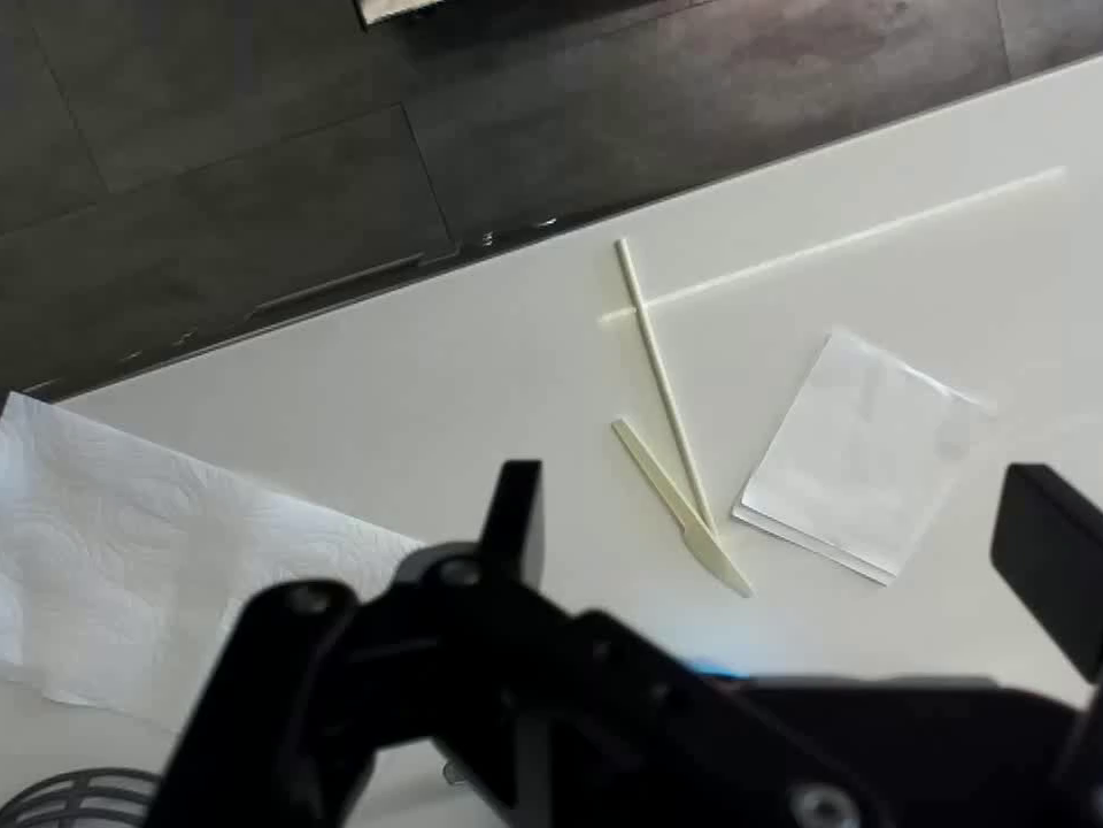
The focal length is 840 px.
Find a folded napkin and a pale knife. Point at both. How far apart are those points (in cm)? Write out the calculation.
Folded napkin: at (859, 453), depth ~ 53.5 cm
Pale knife: at (680, 507), depth ~ 53.1 cm
Difference across the image ~ 11.9 cm
Depth difference = 53.5 - 53.1 = 0.4 cm
Total distance = sqrt(difference across the image**2 + depth difference**2) = sqrt(11.9**2 + 0.4**2) = 11.9 cm
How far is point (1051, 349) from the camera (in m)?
0.528
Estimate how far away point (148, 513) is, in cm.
51.0
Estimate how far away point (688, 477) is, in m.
0.528
